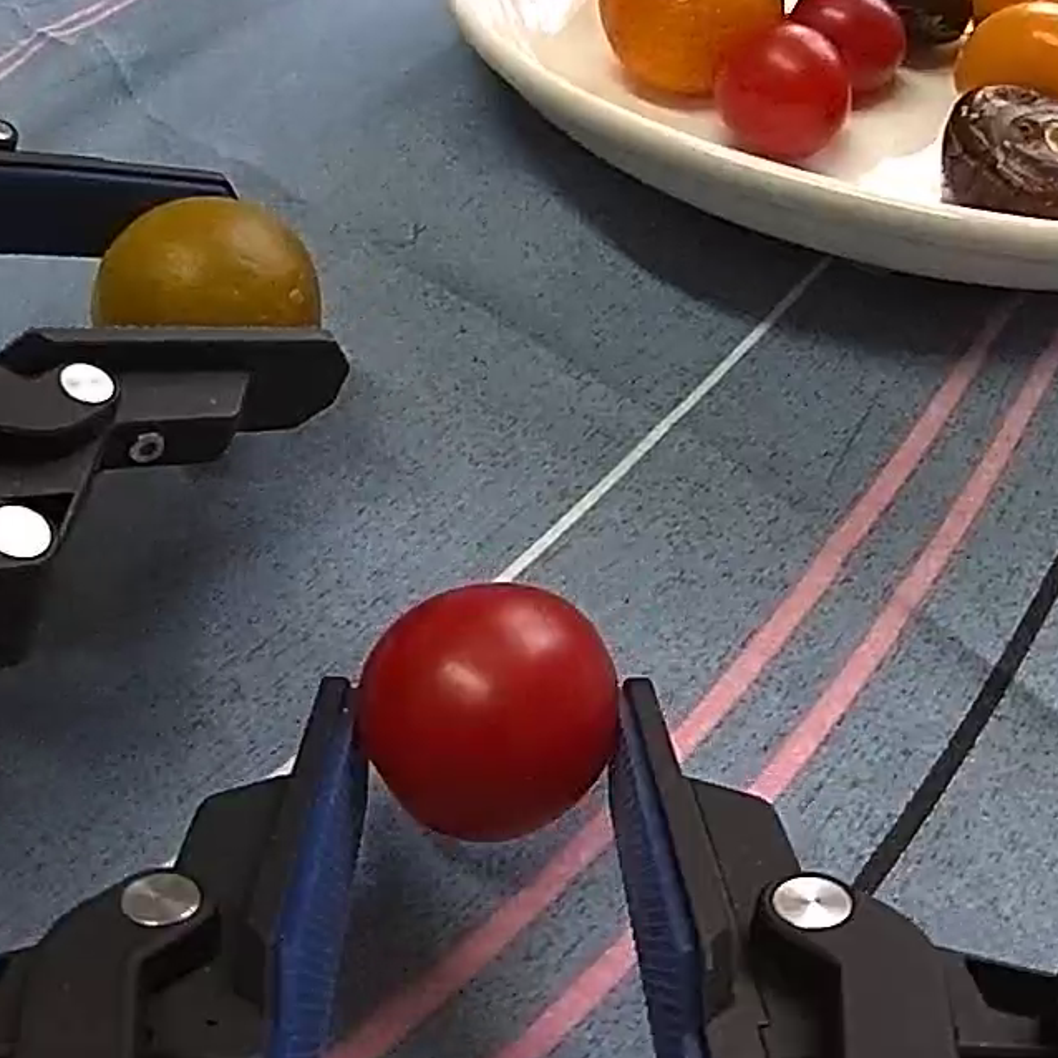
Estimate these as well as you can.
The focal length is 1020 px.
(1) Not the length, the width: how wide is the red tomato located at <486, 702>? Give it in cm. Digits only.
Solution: 3.0
